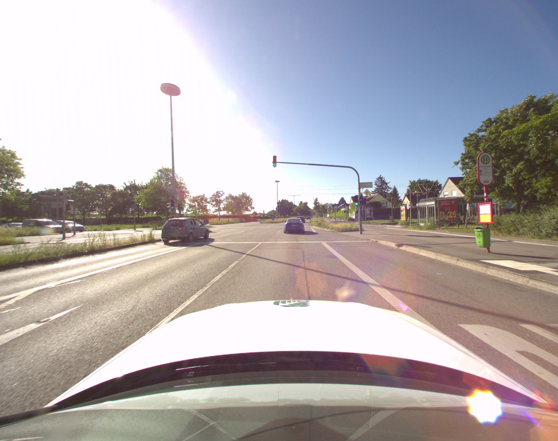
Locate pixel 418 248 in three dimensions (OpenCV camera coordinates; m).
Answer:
(5.61, 1.11, 8.76)

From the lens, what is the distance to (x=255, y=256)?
27.7 ft

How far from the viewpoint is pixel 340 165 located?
17646 millimetres

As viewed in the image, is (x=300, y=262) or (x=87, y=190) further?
(x=87, y=190)

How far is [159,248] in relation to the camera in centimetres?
1156

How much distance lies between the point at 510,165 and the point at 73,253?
2150 cm

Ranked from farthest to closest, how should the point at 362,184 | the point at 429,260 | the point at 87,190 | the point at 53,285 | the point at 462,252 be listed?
the point at 87,190
the point at 362,184
the point at 462,252
the point at 429,260
the point at 53,285

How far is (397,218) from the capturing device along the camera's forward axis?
49222 mm

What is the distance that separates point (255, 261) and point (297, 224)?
11903 millimetres

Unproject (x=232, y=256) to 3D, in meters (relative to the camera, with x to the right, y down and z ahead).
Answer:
(-1.73, 1.34, 8.56)

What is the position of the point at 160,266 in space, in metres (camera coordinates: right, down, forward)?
(-3.67, 1.40, 7.19)

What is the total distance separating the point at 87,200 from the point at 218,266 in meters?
70.5

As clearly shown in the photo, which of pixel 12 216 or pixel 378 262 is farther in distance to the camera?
pixel 12 216

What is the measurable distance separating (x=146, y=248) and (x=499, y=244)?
52.7 ft

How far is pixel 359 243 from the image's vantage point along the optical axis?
39.5 ft

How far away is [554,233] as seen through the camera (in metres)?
10.1

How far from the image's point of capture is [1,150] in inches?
982

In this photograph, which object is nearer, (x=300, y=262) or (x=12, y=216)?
(x=300, y=262)

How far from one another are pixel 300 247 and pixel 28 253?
10.3 meters

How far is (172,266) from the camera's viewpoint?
23.1 ft

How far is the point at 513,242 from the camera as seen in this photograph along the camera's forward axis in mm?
9701

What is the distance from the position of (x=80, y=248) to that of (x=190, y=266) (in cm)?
663

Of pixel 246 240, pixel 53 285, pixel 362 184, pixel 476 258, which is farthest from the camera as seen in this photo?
pixel 362 184
